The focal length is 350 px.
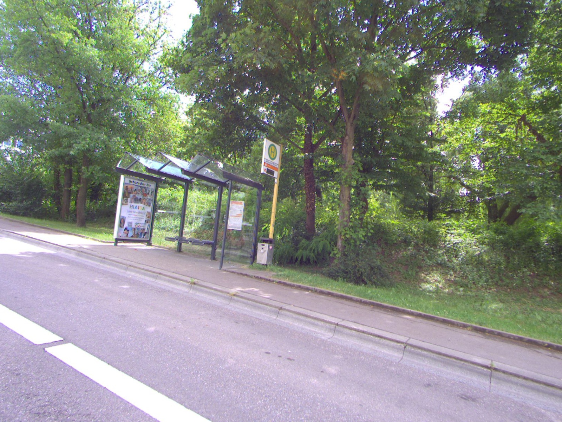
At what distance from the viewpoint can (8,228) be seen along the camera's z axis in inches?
487

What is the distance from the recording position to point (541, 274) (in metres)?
10.3

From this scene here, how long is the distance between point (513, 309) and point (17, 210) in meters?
22.5

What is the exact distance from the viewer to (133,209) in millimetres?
11695

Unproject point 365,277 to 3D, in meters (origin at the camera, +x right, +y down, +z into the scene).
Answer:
(2.31, 1.74, 9.35)

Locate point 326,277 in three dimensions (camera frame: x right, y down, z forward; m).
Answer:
(1.36, 1.90, 10.23)

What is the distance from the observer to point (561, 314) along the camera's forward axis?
8.07 metres

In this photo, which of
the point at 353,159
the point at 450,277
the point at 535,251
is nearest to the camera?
the point at 353,159

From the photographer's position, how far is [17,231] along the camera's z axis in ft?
38.5

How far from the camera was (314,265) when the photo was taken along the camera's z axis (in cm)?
1213

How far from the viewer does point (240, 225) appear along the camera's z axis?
10350mm

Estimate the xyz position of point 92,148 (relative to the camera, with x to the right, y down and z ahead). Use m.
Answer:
(-7.58, -2.42, 14.15)

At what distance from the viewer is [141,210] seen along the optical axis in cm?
1194

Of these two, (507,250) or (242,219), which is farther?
(507,250)

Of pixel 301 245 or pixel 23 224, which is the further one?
pixel 23 224

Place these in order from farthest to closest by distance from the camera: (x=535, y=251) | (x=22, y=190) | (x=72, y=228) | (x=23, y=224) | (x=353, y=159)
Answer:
(x=22, y=190) > (x=72, y=228) > (x=23, y=224) > (x=535, y=251) > (x=353, y=159)

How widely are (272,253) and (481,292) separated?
6023 millimetres

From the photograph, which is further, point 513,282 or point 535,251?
point 535,251

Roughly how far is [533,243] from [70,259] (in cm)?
1413

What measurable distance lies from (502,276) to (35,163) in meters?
21.8

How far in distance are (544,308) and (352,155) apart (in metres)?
6.07

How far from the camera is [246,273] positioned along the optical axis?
8.41 meters

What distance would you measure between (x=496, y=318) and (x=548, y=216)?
10.3 feet
